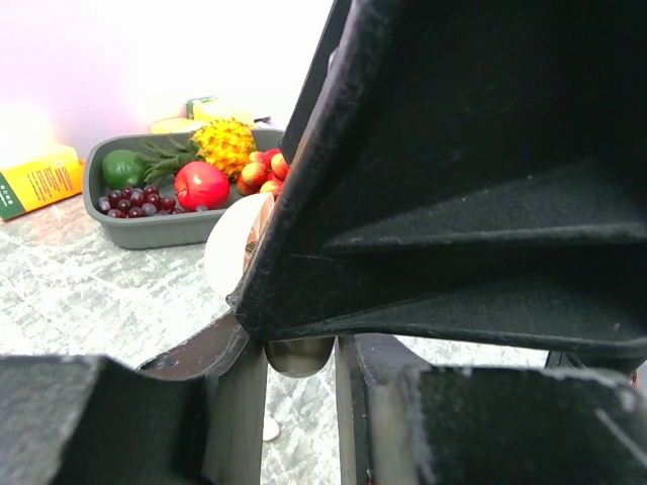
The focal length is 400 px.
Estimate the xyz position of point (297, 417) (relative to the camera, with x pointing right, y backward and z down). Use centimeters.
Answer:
(-2.4, -38.2, 16.7)

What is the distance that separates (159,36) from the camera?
0.68m

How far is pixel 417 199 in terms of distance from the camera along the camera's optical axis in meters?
0.06

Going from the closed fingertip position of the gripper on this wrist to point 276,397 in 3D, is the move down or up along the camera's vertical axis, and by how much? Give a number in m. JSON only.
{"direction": "down", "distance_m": 0.135}

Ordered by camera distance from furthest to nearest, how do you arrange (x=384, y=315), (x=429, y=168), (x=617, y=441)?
(x=384, y=315) > (x=429, y=168) > (x=617, y=441)

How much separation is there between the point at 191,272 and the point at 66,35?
15.77 inches

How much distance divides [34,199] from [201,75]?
391 millimetres

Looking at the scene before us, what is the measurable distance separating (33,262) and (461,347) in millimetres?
545

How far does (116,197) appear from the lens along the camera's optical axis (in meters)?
0.54

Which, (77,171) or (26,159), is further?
(77,171)

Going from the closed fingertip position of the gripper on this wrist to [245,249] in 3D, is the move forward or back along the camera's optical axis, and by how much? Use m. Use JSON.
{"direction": "back", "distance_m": 0.043}

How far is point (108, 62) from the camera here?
63.7 centimetres

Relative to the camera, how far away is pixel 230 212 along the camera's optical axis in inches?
4.69

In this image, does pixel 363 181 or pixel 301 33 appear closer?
pixel 363 181

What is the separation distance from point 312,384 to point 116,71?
602 mm

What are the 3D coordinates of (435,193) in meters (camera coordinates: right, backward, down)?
(0.018, -0.062, -0.008)

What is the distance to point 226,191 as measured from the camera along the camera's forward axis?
1.945ft

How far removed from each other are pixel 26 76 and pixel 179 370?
0.68 m

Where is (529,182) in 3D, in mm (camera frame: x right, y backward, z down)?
(31, -58, -9)

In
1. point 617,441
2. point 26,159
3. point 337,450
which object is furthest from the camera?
point 26,159

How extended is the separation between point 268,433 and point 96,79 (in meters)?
0.61

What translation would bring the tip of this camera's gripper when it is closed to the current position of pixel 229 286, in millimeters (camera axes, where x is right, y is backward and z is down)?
(-18, 46, -7)

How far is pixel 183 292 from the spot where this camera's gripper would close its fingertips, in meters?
0.38

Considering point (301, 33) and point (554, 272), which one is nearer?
point (554, 272)

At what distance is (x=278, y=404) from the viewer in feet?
1.28

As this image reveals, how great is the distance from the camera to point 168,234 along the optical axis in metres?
0.53

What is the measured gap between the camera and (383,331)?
8.1 cm
